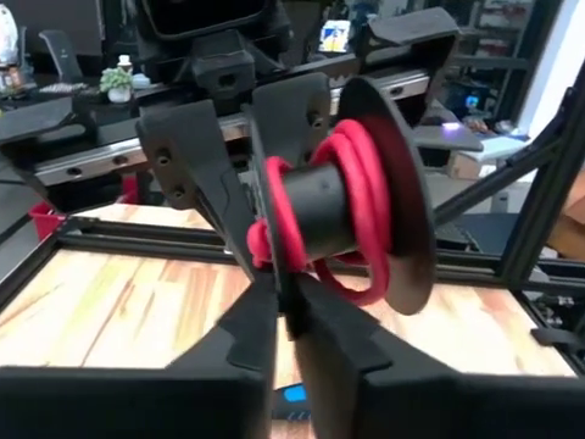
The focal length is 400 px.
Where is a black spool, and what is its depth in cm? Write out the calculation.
Position in the image: (315, 184)
Opposite edges: (310, 166), (332, 255)
Apparent span = sqrt((332 - 310)^2 + (255 - 166)^2) = 92 px
Actual span ≈ 2.7 cm
Depth = focal length * actual span / apparent span = 400 * 2.7 / 92 = 11.7 cm
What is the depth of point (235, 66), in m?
0.143
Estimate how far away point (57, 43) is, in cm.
250.0
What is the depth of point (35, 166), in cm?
15.8
